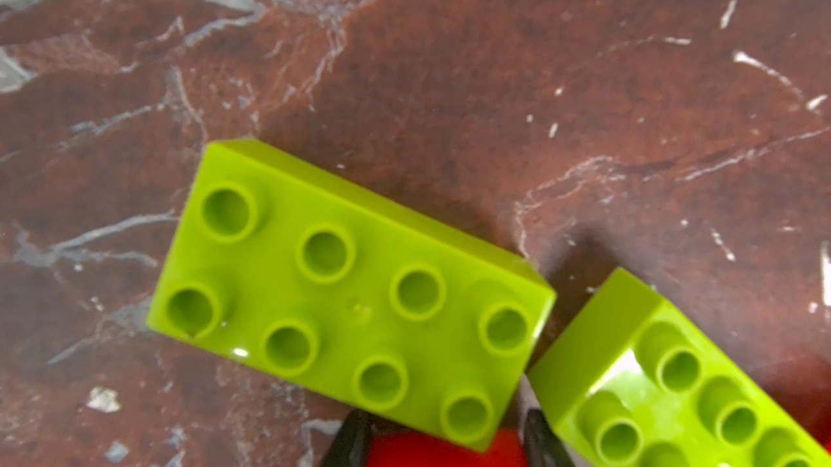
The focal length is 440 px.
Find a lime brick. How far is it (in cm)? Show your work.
Pixel: (313, 281)
Edges: (178, 225), (527, 359)
Size in the image = sqrt((527 - 178)^2 + (359 - 225)^2) = 374 px
Actual size ≈ 6.2 cm
Depth = focal length * actual size / size in the image = 440 * 6.2 / 374 = 7.3 cm
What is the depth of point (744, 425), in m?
0.084
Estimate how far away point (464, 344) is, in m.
0.076
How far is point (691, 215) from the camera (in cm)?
9.9
